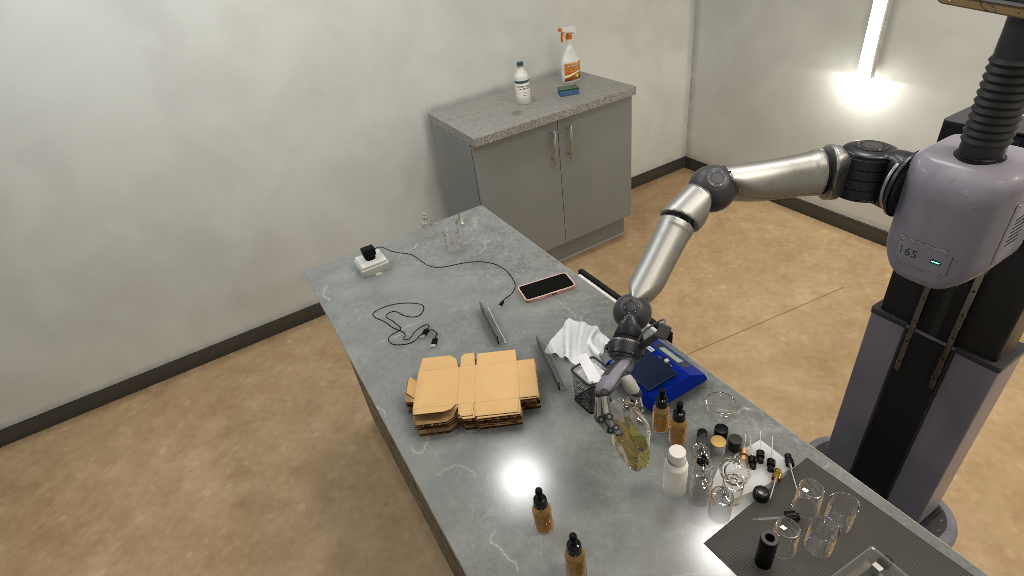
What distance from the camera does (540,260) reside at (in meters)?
1.73

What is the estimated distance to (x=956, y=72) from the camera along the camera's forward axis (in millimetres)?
2301

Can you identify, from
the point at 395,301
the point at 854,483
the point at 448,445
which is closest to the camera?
the point at 854,483

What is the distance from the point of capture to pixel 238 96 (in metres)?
2.29

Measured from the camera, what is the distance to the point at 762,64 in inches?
120.26

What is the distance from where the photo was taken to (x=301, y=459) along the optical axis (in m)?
2.17

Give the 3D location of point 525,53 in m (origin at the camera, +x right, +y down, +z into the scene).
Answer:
(0.070, -1.217, 2.863)

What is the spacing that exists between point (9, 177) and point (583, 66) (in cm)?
261.7

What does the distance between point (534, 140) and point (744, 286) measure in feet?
4.10

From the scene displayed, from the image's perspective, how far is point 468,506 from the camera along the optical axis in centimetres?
106.0

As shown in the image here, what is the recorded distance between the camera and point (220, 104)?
2269mm

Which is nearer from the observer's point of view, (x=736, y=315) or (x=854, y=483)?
(x=854, y=483)

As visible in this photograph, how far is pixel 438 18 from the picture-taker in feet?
8.39

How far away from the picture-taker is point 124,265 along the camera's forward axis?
92.82 inches

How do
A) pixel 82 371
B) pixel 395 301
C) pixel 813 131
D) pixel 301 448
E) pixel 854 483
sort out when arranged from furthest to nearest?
pixel 813 131 > pixel 82 371 > pixel 301 448 > pixel 395 301 > pixel 854 483

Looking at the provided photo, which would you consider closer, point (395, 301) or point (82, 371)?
point (395, 301)

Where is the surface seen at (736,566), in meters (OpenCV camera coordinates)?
(0.370, 0.459, 0.909)

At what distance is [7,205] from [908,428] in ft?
9.85

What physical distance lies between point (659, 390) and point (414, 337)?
69.0cm

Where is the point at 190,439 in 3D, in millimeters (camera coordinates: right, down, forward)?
(-1356, 639, 2327)

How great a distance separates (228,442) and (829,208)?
3.21 meters

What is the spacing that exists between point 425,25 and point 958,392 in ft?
7.86

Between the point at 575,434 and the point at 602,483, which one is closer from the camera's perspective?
the point at 602,483
